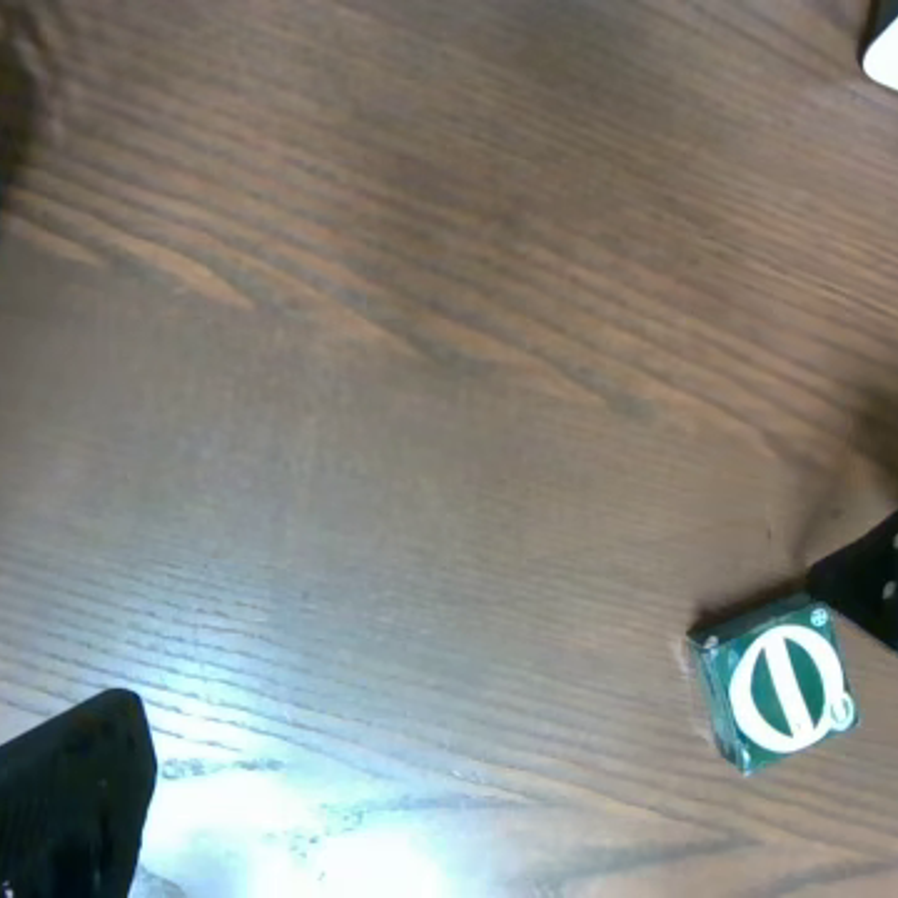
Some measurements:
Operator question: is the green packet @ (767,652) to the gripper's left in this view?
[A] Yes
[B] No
B
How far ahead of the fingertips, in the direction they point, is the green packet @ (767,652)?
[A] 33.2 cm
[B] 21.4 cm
B
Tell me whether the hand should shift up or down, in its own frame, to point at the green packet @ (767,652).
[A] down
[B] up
A
